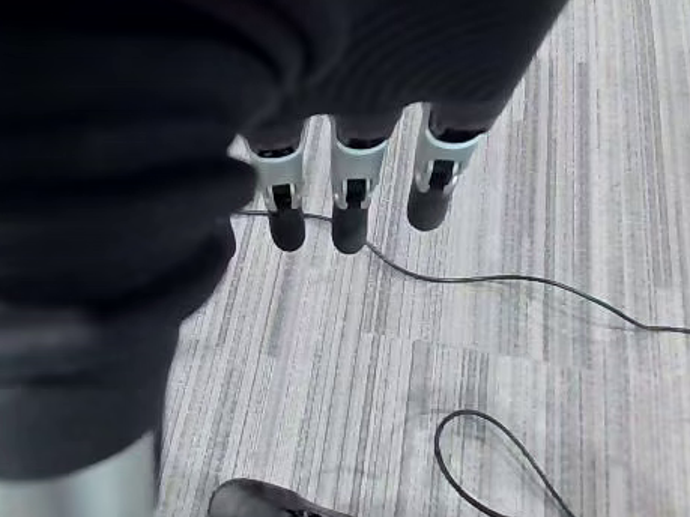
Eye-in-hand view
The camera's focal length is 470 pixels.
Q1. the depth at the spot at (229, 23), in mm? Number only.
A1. 64

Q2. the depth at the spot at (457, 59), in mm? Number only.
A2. 95

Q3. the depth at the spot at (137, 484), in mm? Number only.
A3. 105

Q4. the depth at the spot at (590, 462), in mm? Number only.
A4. 639

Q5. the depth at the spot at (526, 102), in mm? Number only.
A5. 853

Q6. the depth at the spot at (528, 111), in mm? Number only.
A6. 847

